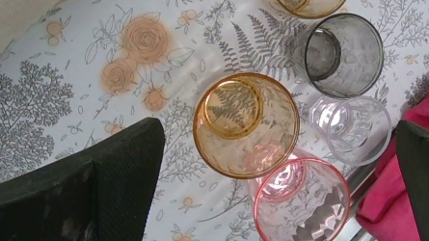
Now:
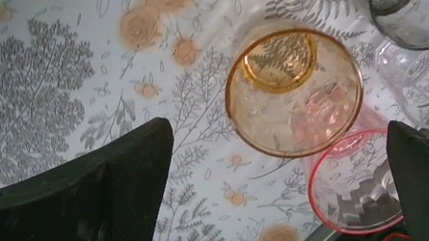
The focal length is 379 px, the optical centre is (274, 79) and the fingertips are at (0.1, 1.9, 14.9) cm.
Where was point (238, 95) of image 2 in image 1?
[199, 131]
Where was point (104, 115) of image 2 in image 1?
[72, 151]
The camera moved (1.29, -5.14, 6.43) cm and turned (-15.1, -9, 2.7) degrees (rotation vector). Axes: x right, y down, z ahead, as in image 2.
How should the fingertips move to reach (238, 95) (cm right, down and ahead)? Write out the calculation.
Match in image 1: (199, 131)
Lens distortion: small
Corrected for the turn = (199, 131) rotated by (15.1, 9, -2.7) degrees = (260, 32)
Parallax in y = 32 - 95 = -63 px
Pixels from centre = 32 - 79 = -47 px
Depth = (focal length × move down - pixels from centre × move ahead) / parallax = (379 × (-5.14) - (-47) × 6.43) / (-63) = (-1948.06 - (-302.21)) / (-63) = -1645.85 / (-63) = 26.1 cm
Right of the camera = (x - centre x) × depth / focal length = (238 - 274) × 26.1 / 379 = -2.5 cm
Down from the camera = (y - centre y) × depth / focal length = (95 - 79) × 26.1 / 379 = 1.1 cm
Offset = (right, down, depth) - fingertips = (-2.5, 1.1, 26.1) - (0.1, 1.9, 14.9) = (-2.6, -0.8, 11.2) cm
Is that point where the fingertips would close? no
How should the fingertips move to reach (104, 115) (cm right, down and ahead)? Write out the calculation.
Match in image 1: (72, 151)
Lens distortion: small
Corrected for the turn = (72, 151) rotated by (15.1, 9, -2.7) degrees = (147, 56)
Parallax in y = 56 - 115 = -59 px
Pixels from centre = 56 - 79 = -23 px
Depth = (focal length × move down - pixels from centre × move ahead) / parallax = (379 × (-5.14) - (-23) × 6.43) / (-59) = (-1948.06 - (-147.89)) / (-59) = -1800.17 / (-59) = 30.5 cm
Right of the camera = (x - centre x) × depth / focal length = (104 - 274) × 30.5 / 379 = -13.7 cm
Down from the camera = (y - centre y) × depth / focal length = (115 - 79) × 30.5 / 379 = 2.9 cm
Offset = (right, down, depth) - fingertips = (-13.7, 2.9, 30.5) - (0.1, 1.9, 14.9) = (-13.8, 1.0, 15.6) cm
Is that point where the fingertips would close? no
